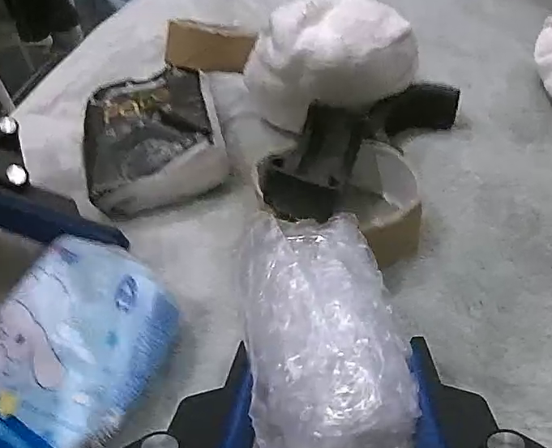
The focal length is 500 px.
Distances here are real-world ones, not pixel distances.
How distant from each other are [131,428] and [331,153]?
105 mm

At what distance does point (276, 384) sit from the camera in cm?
9.9

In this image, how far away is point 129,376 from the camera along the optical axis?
0.127 m

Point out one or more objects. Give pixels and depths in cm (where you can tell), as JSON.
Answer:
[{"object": "bubble-wrap roll", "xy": [322, 349], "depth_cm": 10.0}, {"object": "tape ring", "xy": [382, 203]}, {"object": "blurred blue tissue pack", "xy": [66, 349], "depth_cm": 13.6}]

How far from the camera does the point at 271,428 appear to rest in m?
0.096

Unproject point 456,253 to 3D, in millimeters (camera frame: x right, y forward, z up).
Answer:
(58, 152, -9)

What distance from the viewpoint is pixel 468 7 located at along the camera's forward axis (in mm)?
258

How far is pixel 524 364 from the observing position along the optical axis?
0.124m

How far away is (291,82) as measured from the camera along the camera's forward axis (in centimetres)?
16.9

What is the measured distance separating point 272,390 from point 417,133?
13.0 centimetres

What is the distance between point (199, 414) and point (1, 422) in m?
0.075

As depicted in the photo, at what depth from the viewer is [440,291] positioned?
0.145 m

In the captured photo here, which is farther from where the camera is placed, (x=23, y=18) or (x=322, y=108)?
(x=23, y=18)

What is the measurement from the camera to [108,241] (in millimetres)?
167

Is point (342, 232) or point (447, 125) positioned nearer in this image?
point (342, 232)

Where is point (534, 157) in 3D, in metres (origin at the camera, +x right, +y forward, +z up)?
(0.100, 0.174, 0.026)

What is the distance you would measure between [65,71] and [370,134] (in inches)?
8.36

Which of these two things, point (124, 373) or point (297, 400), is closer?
point (297, 400)
